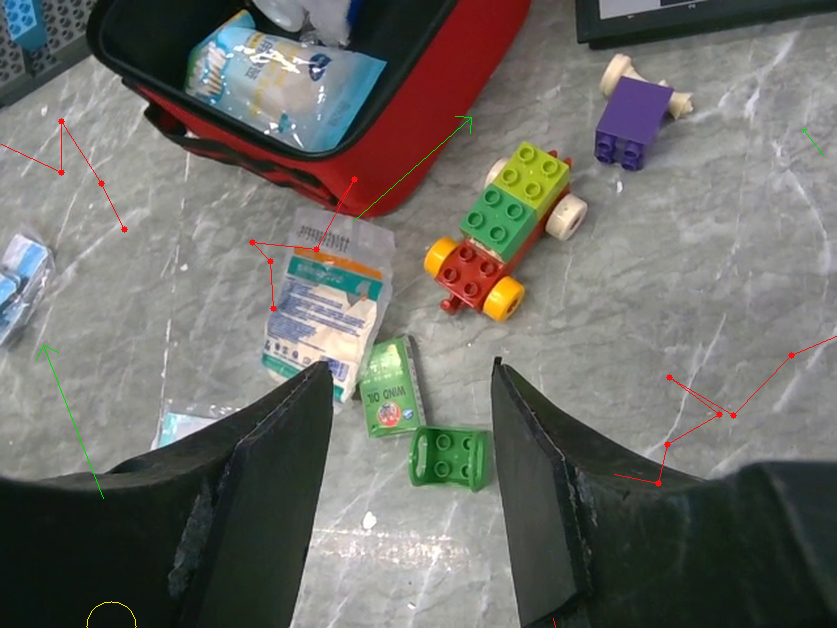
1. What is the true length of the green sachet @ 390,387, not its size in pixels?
I'd put the green sachet @ 390,387 at 2 inches.
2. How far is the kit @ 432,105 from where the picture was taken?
12 inches from the camera.
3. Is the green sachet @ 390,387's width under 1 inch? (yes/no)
no
